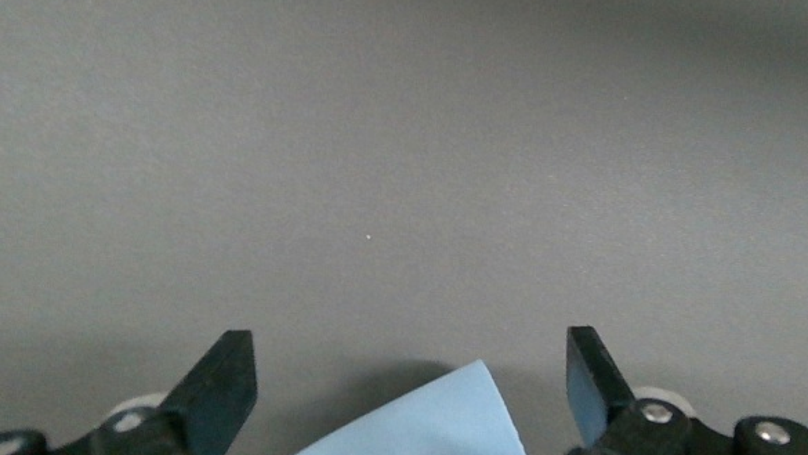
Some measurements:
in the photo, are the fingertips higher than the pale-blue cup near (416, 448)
yes
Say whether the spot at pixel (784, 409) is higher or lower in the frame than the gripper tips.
lower
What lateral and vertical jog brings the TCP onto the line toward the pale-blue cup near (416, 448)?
right 0.0 centimeters, down 3.3 centimeters
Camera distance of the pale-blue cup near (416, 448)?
~17.5 centimeters
